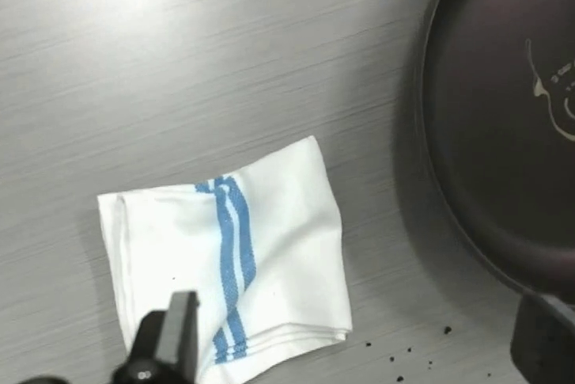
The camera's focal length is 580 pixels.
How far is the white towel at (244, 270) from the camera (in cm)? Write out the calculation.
True size ≈ 16.4 cm
Edge pixels: (116, 306), (340, 244)
Apparent size = √((340 - 116)² + (306 - 244)²) = 232 px
Depth = focal length × true size / apparent size = 580 × 16.4 / 232 = 41.0 cm
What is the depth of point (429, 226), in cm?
43.6
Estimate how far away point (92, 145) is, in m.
0.403
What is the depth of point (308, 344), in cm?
42.4
